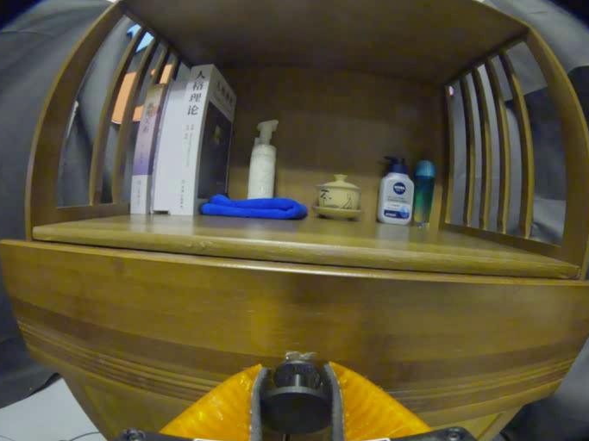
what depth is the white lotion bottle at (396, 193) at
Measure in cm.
Approx. 50.0 cm.
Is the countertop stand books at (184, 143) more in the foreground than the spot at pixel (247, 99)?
Yes.
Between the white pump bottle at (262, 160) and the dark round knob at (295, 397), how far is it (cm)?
Approx. 46.1 cm.
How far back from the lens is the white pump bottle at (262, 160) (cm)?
Approx. 49.9 cm.
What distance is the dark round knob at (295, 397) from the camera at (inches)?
Approx. 3.7 in.
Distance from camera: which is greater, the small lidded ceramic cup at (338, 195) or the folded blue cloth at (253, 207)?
The small lidded ceramic cup.
